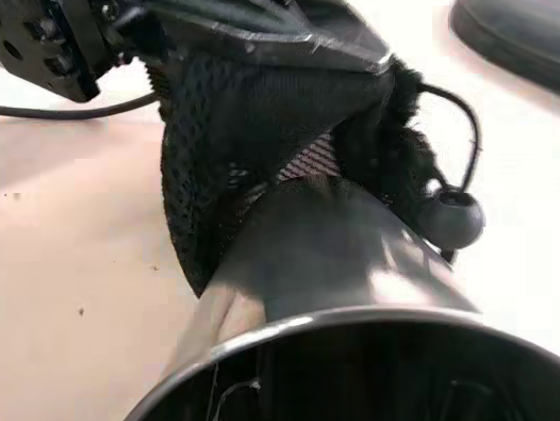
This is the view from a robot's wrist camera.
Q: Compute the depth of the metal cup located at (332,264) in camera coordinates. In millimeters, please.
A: 53mm
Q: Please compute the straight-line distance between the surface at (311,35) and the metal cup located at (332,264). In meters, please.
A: 0.051m
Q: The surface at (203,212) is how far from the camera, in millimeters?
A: 99mm
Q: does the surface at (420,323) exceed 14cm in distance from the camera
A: no
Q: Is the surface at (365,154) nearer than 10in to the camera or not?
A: yes
